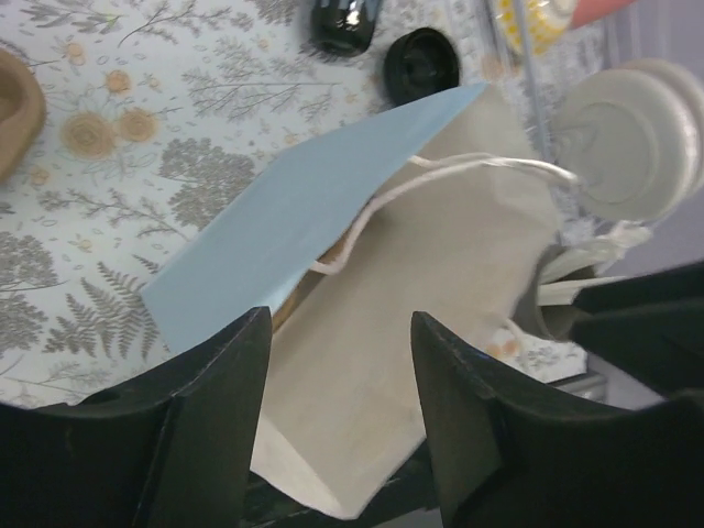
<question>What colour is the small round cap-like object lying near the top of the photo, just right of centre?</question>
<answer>It is black.</answer>
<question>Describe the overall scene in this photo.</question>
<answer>A paper gift-style bag with a pale blue side and a cream side lies between the dark fingers of a gripper, above a surface with a floral and fern pattern. Around it are a brown object at the left edge, dark objects near the top, and several pale, blurry items on the right.</answer>
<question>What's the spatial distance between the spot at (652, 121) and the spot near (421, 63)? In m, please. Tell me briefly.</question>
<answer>About 0.273 m.</answer>
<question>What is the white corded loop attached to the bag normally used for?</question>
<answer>It is a handle used for carrying the bag.</answer>
